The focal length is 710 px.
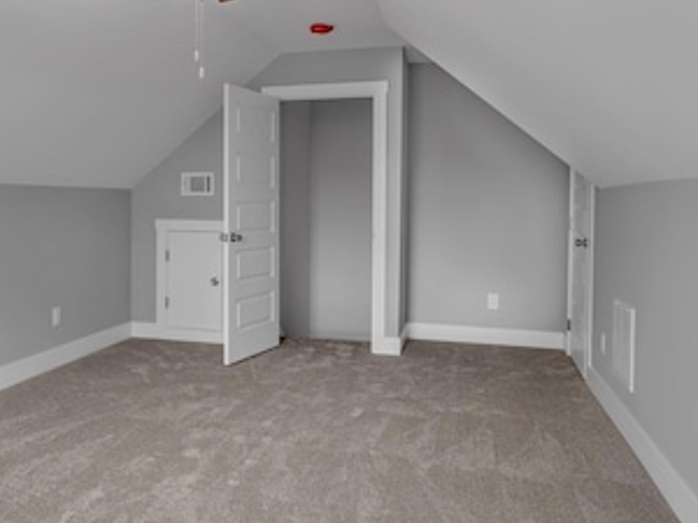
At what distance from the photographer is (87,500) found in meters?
2.68

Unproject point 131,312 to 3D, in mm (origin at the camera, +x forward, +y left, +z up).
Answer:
(5732, 1809, -419)

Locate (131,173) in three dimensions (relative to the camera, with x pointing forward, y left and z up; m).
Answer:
(5.38, 1.71, 0.69)

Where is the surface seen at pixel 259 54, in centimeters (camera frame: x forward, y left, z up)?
(507, 67, 151)

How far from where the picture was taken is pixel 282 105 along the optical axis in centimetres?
596

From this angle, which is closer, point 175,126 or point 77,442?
point 77,442

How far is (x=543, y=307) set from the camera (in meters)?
5.89

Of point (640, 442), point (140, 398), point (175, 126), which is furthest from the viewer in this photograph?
point (175, 126)

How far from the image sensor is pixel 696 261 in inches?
108

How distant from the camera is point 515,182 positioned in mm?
5851

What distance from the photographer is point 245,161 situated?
4973 mm

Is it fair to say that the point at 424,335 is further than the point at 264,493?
Yes

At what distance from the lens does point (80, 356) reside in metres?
4.99

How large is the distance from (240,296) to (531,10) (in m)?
3.24

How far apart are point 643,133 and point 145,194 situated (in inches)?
158

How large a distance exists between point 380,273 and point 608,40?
337 centimetres

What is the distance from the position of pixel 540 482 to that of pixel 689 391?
70 centimetres

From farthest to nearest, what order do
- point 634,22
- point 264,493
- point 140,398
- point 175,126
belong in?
point 175,126, point 140,398, point 264,493, point 634,22

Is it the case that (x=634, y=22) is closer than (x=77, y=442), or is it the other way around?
(x=634, y=22)

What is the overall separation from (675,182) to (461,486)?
1479mm

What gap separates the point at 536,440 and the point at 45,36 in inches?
120

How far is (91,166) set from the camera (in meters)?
4.81

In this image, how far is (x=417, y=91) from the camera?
5903 millimetres
